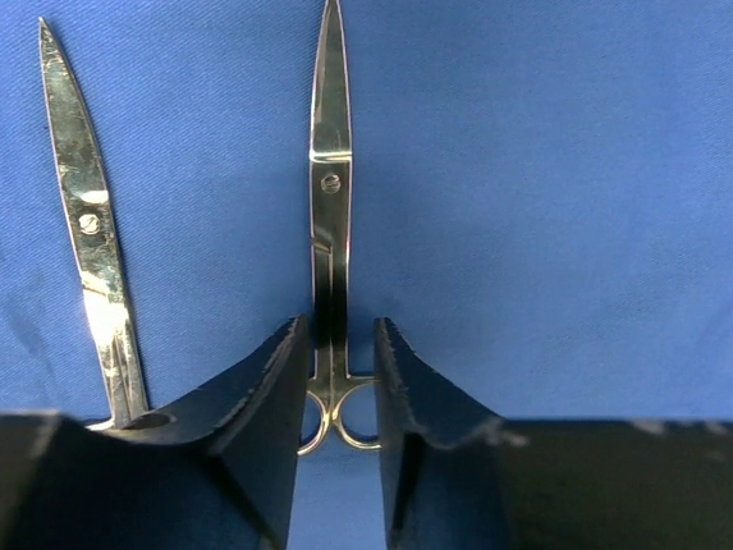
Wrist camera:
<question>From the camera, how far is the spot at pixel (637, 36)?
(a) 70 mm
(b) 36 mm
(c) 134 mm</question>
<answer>c</answer>
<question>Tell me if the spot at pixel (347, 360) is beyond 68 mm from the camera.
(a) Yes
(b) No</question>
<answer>a</answer>
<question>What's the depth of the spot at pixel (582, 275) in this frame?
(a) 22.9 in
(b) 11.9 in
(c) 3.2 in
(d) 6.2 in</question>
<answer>d</answer>
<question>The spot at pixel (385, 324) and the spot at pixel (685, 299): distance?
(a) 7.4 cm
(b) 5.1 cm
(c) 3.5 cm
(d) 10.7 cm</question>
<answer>d</answer>
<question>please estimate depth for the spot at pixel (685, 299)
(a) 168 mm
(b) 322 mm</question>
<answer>a</answer>
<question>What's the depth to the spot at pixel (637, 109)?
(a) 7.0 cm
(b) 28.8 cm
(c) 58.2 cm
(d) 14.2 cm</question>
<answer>d</answer>
